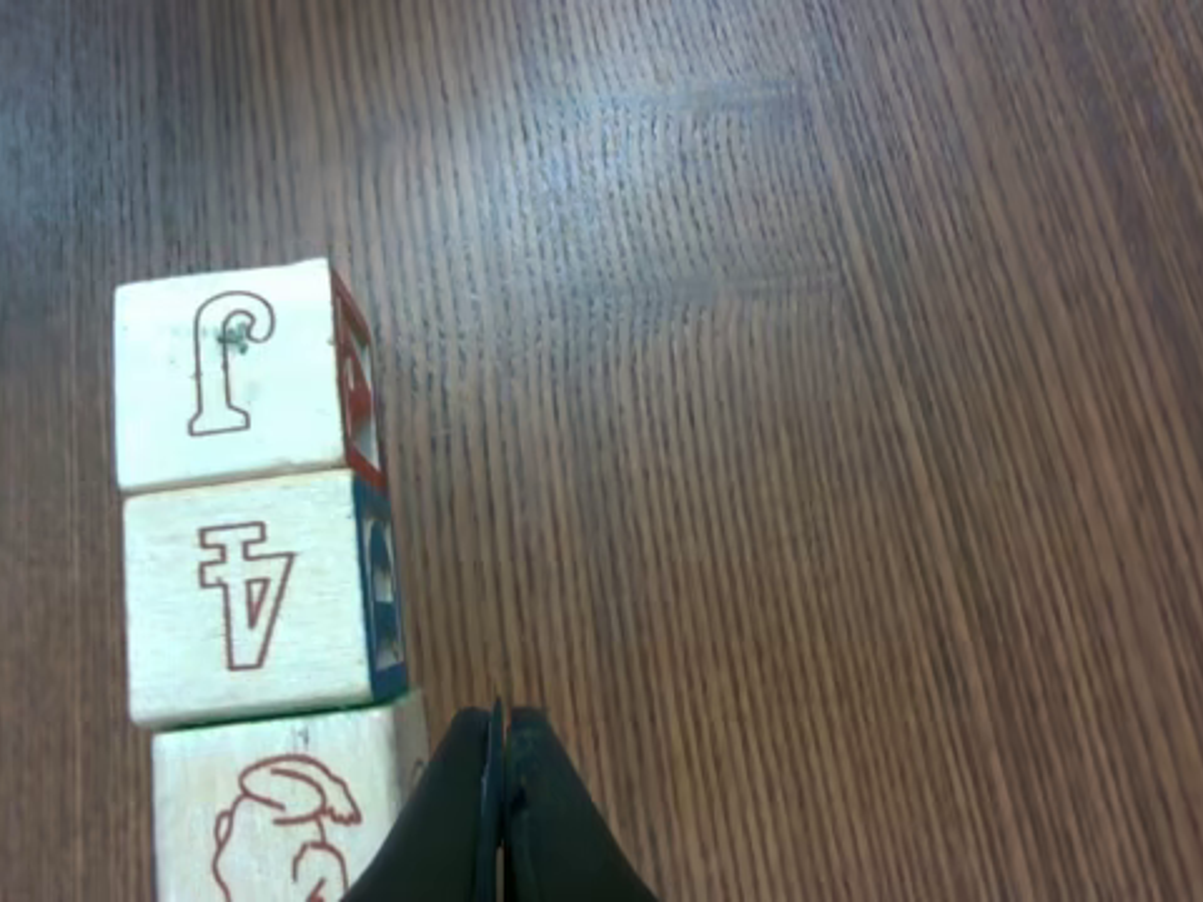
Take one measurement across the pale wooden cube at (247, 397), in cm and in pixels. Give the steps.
Real size ≈ 2.8 cm
Edge pixels: (244, 271), (250, 476)
Apparent size = sqrt((250 - 244)^2 + (476 - 271)^2) = 205 px
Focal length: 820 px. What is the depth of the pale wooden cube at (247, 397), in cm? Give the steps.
Depth = focal length * real size / apparent size = 820 * 2.8 / 205 = 11.2 cm
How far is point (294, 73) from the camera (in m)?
0.150
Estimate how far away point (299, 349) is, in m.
0.108
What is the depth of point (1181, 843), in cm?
11.9
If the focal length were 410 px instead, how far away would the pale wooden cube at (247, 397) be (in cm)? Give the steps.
Depth = focal length * real size / apparent size = 410 * 2.8 / 205 = 5.6 cm
